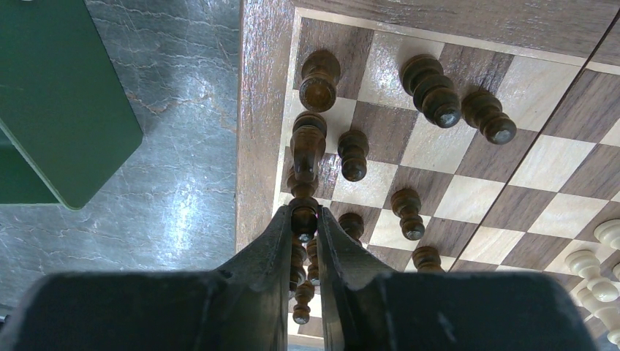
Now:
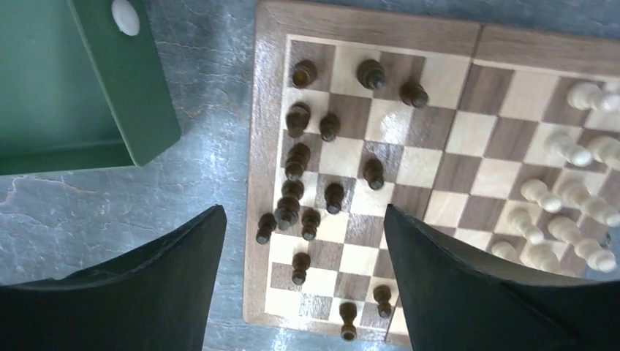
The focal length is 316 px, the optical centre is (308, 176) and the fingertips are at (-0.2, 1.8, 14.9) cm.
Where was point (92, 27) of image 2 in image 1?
out of view
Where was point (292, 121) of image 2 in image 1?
[302, 157]
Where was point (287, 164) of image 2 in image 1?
[294, 211]
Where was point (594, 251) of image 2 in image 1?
out of view
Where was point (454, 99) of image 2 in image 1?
[541, 118]
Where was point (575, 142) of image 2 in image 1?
out of view
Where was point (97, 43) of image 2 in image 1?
out of view
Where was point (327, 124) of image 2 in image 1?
[353, 154]
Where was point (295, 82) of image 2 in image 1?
[309, 100]
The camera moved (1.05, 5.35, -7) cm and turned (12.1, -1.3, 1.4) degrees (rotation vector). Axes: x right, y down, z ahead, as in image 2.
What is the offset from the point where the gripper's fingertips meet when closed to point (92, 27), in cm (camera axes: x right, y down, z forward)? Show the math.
Same point in image 1: out of view, so can't triangulate
Depth ≈ 17.8 cm
Right of the camera ≈ -12.3 cm
Down from the camera ≈ -8.5 cm
From the fingertips = (right, down, depth) - fingertips = (-12.3, -8.5, 17.8) - (-0.2, 1.8, 14.9) = (-12.1, -10.3, 2.9) cm
Between the fingers? no
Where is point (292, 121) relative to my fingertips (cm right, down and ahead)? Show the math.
Same point in image 1: (302, 157)
Lens distortion: small
Without the rotation = (302, 157) rotated by (-12.1, 1.3, -1.4) degrees = (310, 224)
Shift in y = 224 - 121 = 103 px
Pixels from centre = 224 - 176 = 48 px
Depth = (focal length × move down - pixels from centre × move ahead) / shift = (316 × 5.35 - 48 × (-7)) / 103 = (1690.6 - (-336)) / 103 = 2026.6 / 103 = 19.7 cm
Right of the camera = (x - centre x) × depth / focal length = (292 - 308) × 19.7 / 316 = -1.0 cm
Down from the camera = (y - centre y) × depth / focal length = (121 - 176) × 19.7 / 316 = -3.4 cm
From the fingertips = (right, down, depth) - fingertips = (-1.0, -3.4, 19.7) - (-0.2, 1.8, 14.9) = (-0.8, -5.2, 4.8) cm
Between the fingers? no
